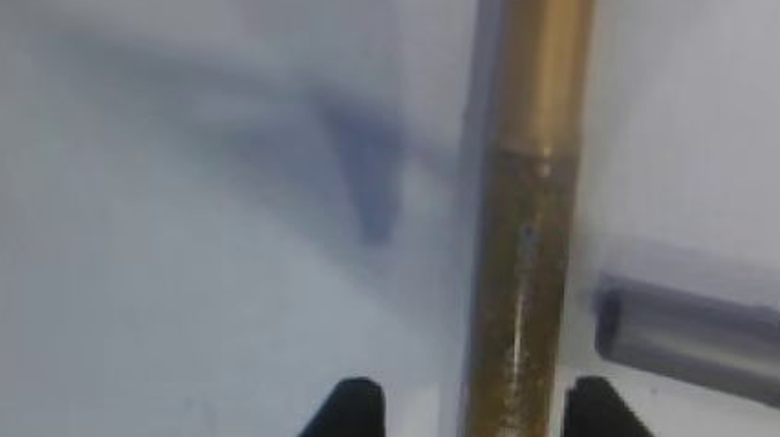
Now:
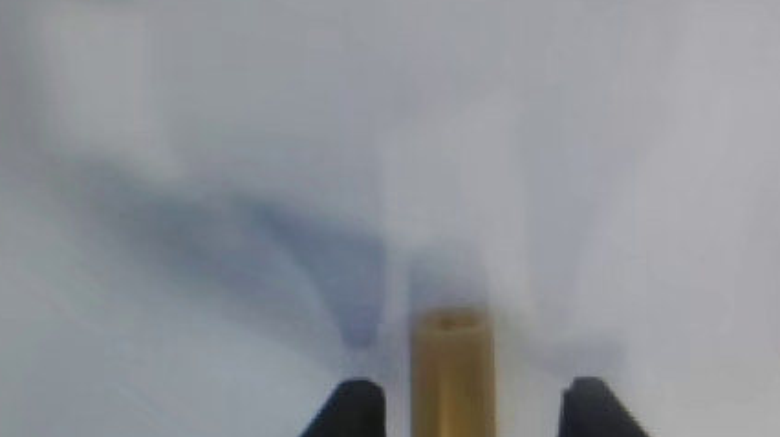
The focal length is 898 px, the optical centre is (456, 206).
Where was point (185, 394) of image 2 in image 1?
out of view
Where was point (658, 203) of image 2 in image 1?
out of view
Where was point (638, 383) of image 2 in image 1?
[737, 33]
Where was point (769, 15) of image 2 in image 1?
out of view
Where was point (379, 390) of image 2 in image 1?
on the gripper
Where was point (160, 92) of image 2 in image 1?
out of view
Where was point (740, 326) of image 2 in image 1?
out of view
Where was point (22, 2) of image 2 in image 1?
out of view
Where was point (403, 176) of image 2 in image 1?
out of view
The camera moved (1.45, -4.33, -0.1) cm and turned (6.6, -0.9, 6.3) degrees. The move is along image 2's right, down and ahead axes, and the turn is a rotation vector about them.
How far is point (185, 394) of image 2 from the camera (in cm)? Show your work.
Match in image 1: out of view, so can't triangulate
Depth ≈ 13.8 cm
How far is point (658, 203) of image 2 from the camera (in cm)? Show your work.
Match in image 1: out of view, so can't triangulate
Depth ≈ 13.7 cm
